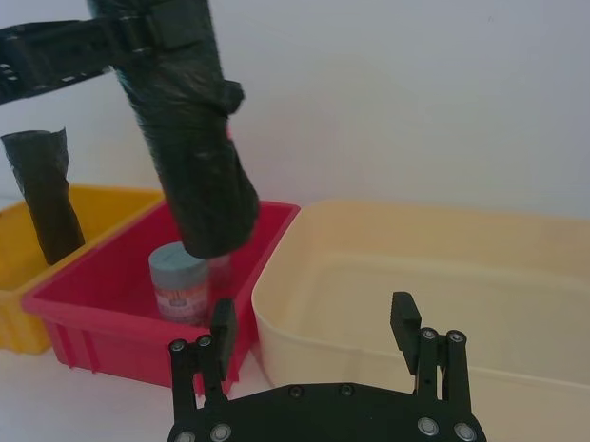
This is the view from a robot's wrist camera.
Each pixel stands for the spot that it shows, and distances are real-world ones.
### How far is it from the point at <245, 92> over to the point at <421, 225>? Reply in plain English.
I'd say 10.4 inches.

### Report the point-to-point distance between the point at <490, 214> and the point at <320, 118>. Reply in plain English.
Straight line: 8.7 inches.

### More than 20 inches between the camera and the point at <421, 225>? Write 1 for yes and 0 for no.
0

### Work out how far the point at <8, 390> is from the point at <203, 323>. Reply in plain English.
They're about 6.3 inches apart.

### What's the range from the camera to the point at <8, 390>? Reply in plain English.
Estimated at 11.8 inches.

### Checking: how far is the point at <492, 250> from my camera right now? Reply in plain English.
Looks like 16.4 inches.

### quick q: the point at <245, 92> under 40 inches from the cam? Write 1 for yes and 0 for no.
1

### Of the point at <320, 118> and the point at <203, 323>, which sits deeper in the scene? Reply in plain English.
The farther one is the point at <320, 118>.

